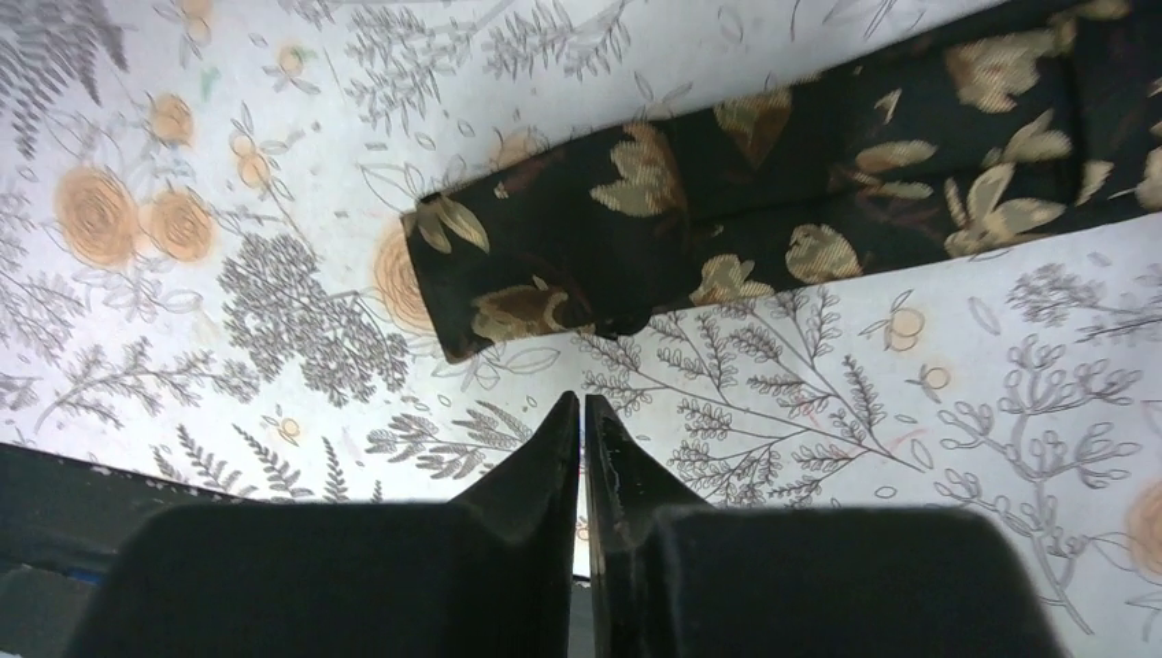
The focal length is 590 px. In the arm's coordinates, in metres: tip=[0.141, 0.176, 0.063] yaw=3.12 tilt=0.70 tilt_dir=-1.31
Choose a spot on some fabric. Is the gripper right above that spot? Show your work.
Fabric: pixel (962, 147)
Going straight down, the gripper lands at: (623, 354)
Gap right in the picture: about 0.094 m
Gap up in the picture: about 0.065 m
Picture right, in the arm's axes = (cos(yaw), sin(yaw)) = (cos(3.12), sin(3.12)) = (-1.000, 0.022)
Picture up, in the arm's axes = (-sin(yaw), cos(yaw)) = (-0.022, -1.000)
Move = gap right * picture right + gap up * picture up = 0.094 * (-1.000, 0.022) + 0.065 * (-0.022, -1.000) = (-0.095, -0.063) m
Target = tip + move = (0.141, 0.176) + (-0.095, -0.063) = (0.046, 0.113) m
Distance to move = sqrt((-0.095)^2 + (-0.063)^2) = 0.114 m
Lined up (within 0.02 m)? 0.114 >= 0.02, so no
